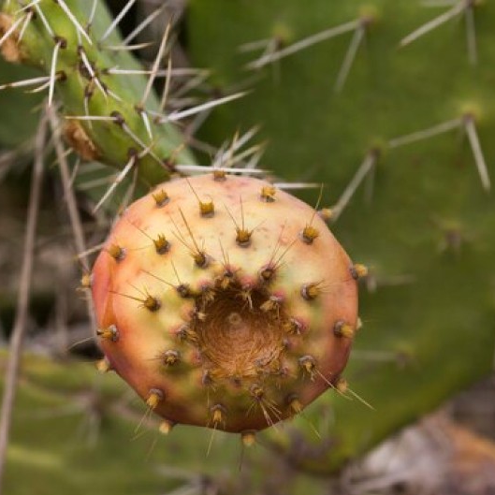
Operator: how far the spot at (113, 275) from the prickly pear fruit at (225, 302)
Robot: Approximately 2.3 centimeters.
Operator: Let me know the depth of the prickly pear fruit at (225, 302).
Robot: Approximately 34.9 centimeters.
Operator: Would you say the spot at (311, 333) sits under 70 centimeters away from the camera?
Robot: Yes.
